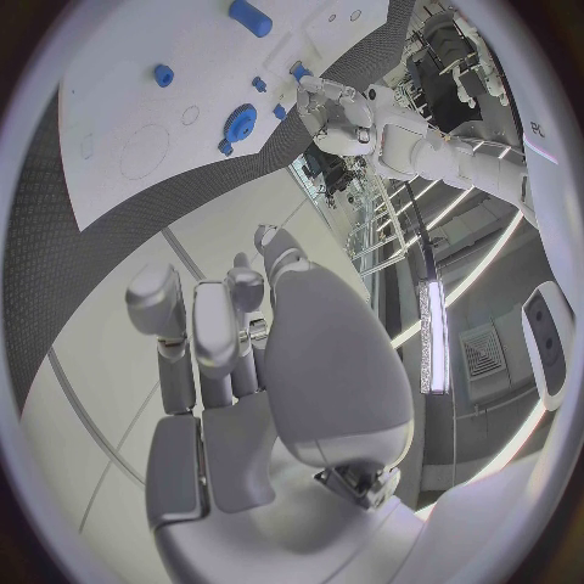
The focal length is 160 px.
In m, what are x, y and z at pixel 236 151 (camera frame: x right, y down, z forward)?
(-0.113, -0.253, 0.308)

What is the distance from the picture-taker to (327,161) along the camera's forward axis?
1.643 meters

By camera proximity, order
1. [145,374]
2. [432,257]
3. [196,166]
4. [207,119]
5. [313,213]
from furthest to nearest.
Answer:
[313,213] → [145,374] → [432,257] → [196,166] → [207,119]

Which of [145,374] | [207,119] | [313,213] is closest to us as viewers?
[207,119]

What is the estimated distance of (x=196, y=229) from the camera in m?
0.916

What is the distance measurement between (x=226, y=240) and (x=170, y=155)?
35.82 inches

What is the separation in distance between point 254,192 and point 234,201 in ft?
0.655

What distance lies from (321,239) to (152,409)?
186.3 centimetres

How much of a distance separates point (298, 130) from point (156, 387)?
4.867ft

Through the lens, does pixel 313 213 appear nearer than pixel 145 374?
No

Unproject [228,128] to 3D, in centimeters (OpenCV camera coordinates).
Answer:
(-9.4, -21.0, 20.3)

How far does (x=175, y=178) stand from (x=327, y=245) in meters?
1.485

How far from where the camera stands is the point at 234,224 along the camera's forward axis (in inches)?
42.66

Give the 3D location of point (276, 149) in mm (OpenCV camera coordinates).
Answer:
(-34, -379, 466)

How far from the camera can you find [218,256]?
98.5cm

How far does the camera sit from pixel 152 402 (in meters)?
0.867

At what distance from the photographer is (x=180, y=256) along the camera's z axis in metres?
0.828

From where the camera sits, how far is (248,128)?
0.741ft

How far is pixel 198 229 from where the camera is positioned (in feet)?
3.040

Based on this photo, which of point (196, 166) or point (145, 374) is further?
point (145, 374)

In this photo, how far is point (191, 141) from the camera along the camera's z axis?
0.179m

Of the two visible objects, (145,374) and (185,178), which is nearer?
(185,178)

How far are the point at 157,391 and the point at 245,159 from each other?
1.323 metres
